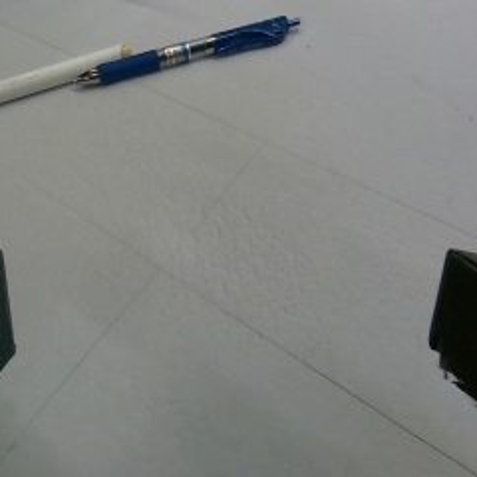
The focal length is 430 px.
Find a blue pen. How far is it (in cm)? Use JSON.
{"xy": [259, 34], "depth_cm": 26.8}
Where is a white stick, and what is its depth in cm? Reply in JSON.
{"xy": [56, 74], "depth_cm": 27.3}
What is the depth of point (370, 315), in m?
0.177
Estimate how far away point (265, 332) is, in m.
0.178
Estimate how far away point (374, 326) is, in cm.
17.4
